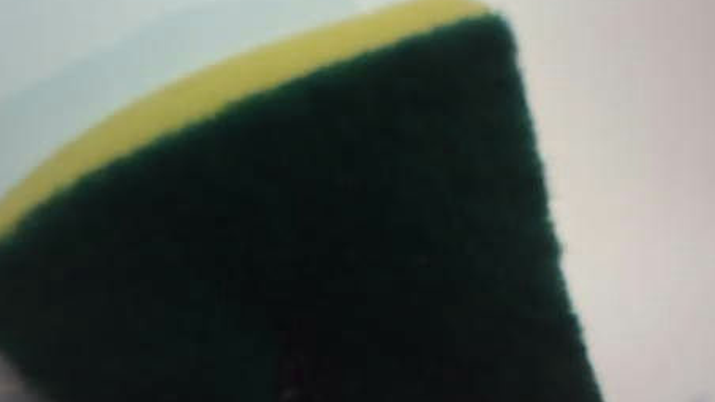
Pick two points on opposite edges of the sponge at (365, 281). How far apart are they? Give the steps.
Actual span ≈ 6.4 cm
Edge pixels: (23, 373), (553, 231)
Span in pixels = √((553 − 23)² + (373 − 231)²) = 549 px
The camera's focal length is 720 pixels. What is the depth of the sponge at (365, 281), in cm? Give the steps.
Distance = focal length × actual span ÷ span in pixels = 720 × 6.4 ÷ 549 = 8.4 cm
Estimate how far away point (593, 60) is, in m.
0.122
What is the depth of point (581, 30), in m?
0.121
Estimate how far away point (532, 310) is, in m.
0.088
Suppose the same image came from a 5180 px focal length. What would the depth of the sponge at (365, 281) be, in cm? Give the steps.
Distance = focal length × actual span ÷ span in pixels = 5180 × 6.4 ÷ 549 = 60.4 cm
